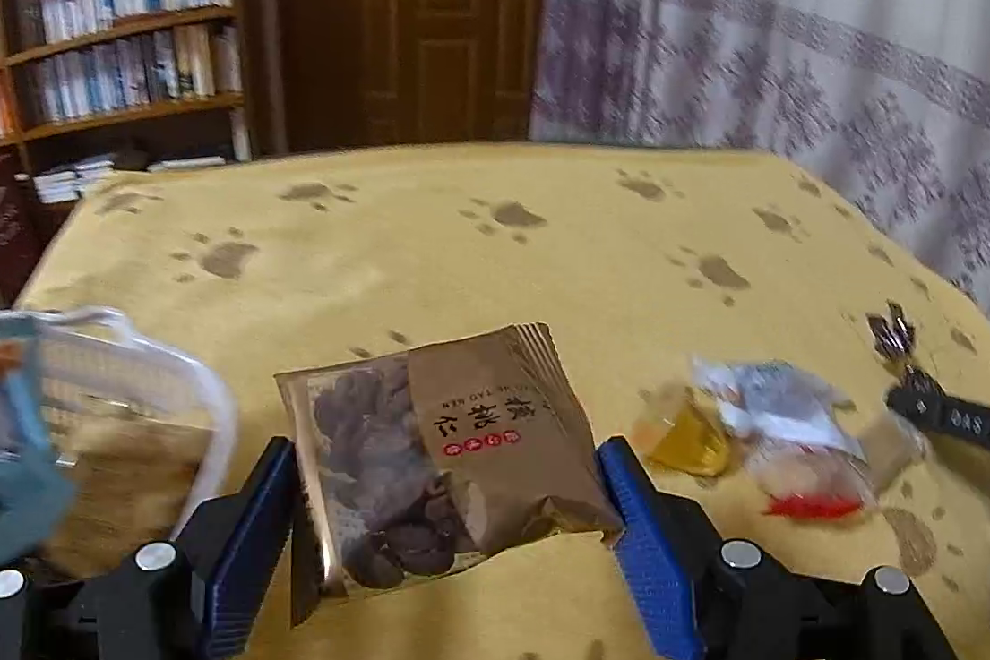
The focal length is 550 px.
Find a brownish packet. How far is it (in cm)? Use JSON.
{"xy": [437, 458], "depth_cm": 10.0}
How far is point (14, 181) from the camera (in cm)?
135.4
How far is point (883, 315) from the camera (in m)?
0.348
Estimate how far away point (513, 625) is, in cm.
18.5
